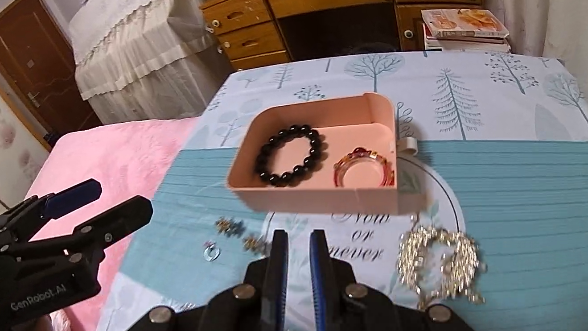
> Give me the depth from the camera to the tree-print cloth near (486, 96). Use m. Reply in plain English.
The camera is separated from the tree-print cloth near (486, 96) by 0.296 m.
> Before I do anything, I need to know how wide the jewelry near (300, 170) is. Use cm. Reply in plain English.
The jewelry near (300, 170) is roughly 9.1 cm across.
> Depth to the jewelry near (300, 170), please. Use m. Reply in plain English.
The depth of the jewelry near (300, 170) is 0.310 m.
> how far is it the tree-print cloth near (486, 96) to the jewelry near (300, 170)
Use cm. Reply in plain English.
The tree-print cloth near (486, 96) and the jewelry near (300, 170) sit about 27.2 cm from each other.
